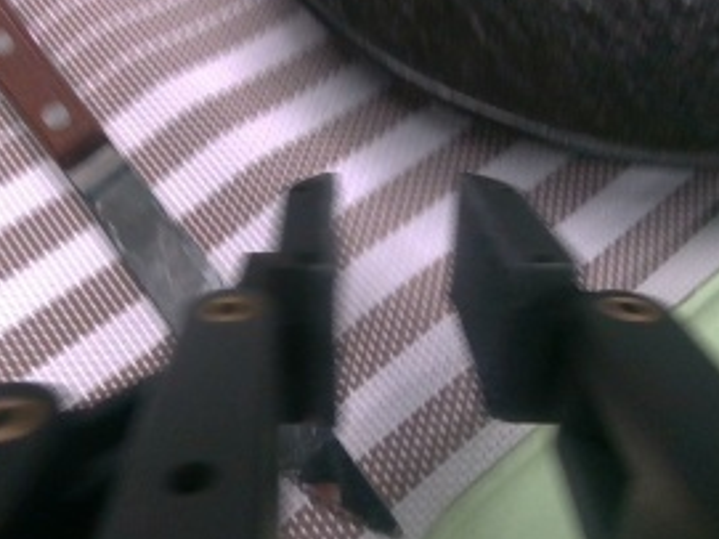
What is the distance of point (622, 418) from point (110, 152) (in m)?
0.126

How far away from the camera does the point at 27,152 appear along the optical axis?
0.456 ft

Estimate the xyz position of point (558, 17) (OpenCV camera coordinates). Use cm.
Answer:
(5.1, -6.5, 14.9)

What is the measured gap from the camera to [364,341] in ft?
0.410

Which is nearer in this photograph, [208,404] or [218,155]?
[208,404]

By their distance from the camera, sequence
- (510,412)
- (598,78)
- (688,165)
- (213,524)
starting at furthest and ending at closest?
(598,78), (688,165), (510,412), (213,524)

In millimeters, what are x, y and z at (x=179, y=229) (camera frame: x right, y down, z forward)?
(-42, -9, 133)

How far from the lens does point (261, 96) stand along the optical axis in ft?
0.484

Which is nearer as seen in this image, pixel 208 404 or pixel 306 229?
pixel 208 404

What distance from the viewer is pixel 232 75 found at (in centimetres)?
15.0

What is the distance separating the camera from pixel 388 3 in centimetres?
13.9

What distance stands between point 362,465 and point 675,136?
95 millimetres

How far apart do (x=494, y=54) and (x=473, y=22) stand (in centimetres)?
1.2

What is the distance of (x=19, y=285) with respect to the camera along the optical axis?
12.6 cm

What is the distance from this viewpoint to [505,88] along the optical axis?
12.9 centimetres

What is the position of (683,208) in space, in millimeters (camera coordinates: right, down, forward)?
(80, -15, 142)

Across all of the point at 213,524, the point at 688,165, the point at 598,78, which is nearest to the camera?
the point at 213,524

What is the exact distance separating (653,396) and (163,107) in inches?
5.05

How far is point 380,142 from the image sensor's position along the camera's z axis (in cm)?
14.4

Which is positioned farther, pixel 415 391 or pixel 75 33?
pixel 75 33

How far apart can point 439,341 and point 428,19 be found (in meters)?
0.077

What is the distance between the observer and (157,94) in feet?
0.479
